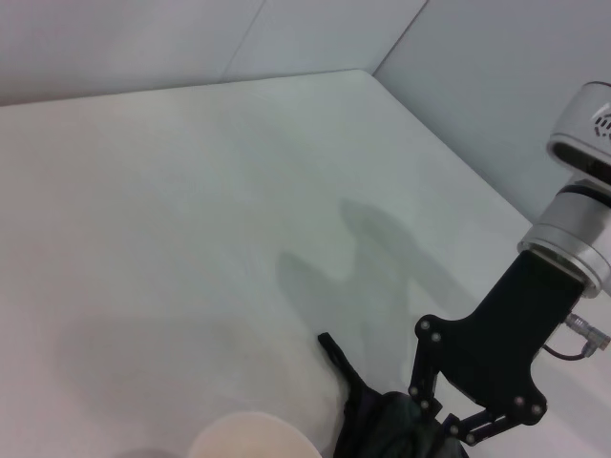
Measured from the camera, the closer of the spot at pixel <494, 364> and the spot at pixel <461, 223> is the spot at pixel <494, 364>.
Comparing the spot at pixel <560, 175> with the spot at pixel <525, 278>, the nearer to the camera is the spot at pixel <525, 278>.
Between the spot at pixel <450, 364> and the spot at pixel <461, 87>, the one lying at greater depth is the spot at pixel <461, 87>.
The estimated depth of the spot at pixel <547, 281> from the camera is 36 centimeters.
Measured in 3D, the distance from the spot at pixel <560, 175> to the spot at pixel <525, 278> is 52 centimeters.
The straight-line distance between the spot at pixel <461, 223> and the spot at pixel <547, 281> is 37 centimeters.
